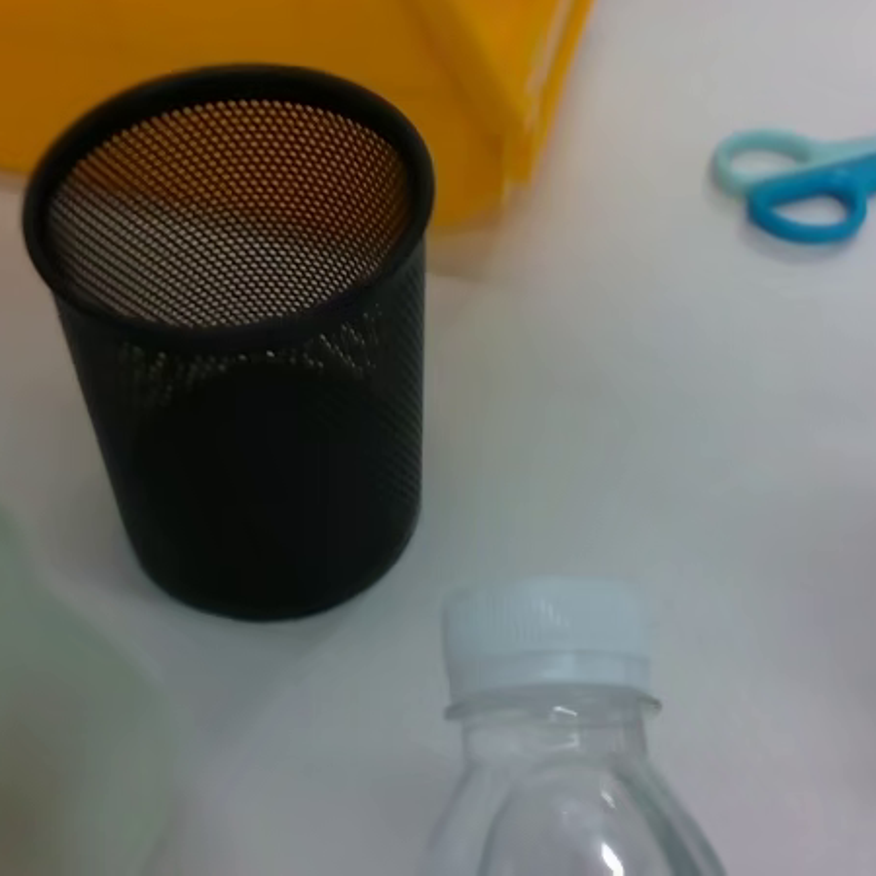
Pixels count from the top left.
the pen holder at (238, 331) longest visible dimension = 0.128 m
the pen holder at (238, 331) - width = 0.074 m
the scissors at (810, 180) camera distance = 0.366 m
